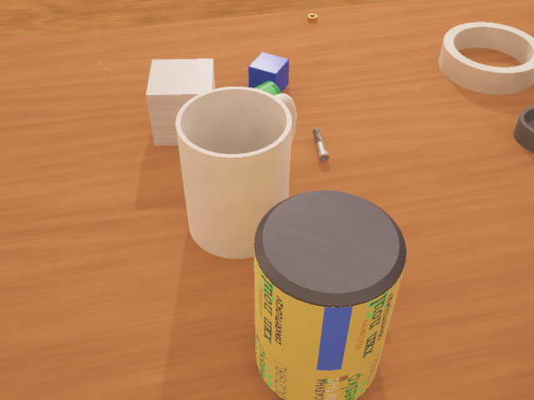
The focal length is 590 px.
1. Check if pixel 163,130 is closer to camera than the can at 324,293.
no
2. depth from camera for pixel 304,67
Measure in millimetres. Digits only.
594
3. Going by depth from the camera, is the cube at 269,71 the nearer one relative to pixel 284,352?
no
